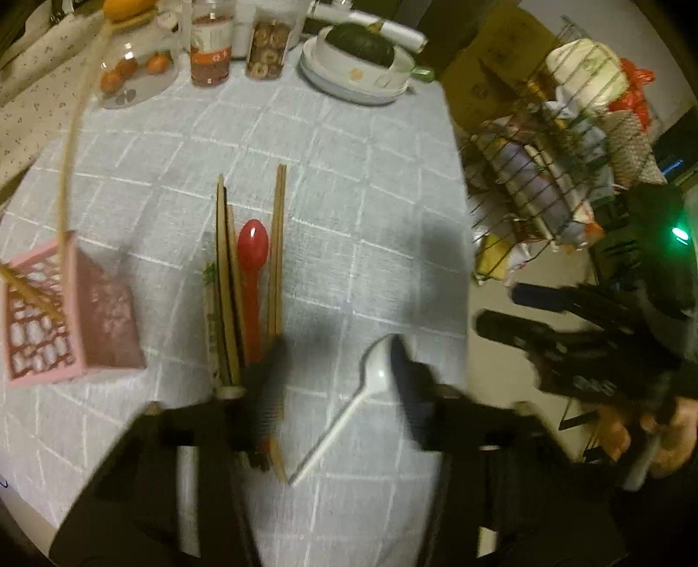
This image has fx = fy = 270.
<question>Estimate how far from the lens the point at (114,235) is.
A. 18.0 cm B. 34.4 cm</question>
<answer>A.</answer>
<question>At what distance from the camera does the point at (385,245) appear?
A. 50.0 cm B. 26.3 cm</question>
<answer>B.</answer>
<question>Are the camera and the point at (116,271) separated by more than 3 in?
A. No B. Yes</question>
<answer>B.</answer>
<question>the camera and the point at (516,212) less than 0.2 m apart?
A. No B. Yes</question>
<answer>A.</answer>
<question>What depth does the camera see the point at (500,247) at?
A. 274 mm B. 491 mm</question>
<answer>B.</answer>
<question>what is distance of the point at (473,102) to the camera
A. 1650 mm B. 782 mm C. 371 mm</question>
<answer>B.</answer>
